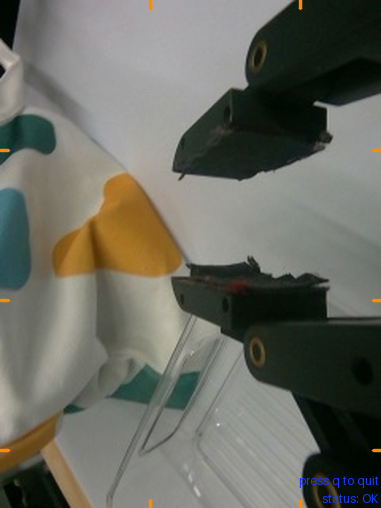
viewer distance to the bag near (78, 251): 0.212 m.
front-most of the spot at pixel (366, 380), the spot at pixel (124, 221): The spot at pixel (366, 380).
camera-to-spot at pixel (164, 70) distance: 0.258 m.
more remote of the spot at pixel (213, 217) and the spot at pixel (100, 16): The spot at pixel (100, 16).
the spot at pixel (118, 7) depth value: 0.287 m.
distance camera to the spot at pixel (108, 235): 0.227 m.
